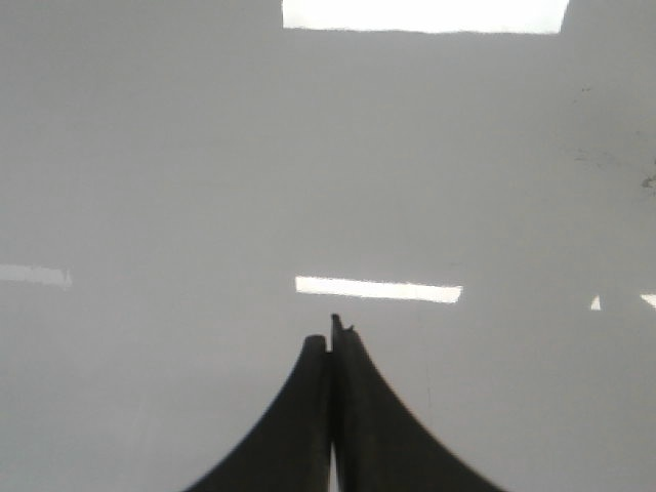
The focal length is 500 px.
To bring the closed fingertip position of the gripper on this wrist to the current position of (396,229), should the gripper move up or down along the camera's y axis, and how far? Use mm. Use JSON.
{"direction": "up", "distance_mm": 36}

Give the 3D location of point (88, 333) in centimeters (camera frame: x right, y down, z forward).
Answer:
(-17.5, 7.4, 37.7)

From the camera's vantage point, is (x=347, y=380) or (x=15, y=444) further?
(x=15, y=444)

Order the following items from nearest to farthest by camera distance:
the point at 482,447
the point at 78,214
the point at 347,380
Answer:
1. the point at 347,380
2. the point at 482,447
3. the point at 78,214

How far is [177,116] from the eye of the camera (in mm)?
407

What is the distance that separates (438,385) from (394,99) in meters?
0.221

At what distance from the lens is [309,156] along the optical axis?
0.398 metres

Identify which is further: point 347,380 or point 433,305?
point 433,305

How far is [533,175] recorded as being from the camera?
1.277ft

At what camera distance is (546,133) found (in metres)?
0.395

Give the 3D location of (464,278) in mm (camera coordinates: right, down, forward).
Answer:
(104, 33, 377)

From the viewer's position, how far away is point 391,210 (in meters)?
0.388

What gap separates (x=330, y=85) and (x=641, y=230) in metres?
0.260

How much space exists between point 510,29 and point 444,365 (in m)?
0.271

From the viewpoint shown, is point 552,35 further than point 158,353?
Yes

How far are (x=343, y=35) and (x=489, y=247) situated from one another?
20.6 centimetres

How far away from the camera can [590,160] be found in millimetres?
390

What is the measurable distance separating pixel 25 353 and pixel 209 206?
17.2cm

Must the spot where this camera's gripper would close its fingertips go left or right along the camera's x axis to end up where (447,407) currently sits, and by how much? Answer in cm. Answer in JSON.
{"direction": "right", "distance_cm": 8.4}

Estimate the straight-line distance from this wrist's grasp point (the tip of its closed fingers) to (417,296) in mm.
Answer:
268

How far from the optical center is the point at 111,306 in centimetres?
38.0

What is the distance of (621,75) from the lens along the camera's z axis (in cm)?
40.1

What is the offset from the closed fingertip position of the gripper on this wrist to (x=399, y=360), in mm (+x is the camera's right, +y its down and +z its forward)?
(51, 60, 252)

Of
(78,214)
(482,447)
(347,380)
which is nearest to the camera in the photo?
(347,380)

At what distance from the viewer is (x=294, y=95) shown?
0.407m

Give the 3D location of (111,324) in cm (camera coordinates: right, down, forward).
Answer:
(-15.9, 6.7, 37.8)

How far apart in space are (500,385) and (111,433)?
280mm
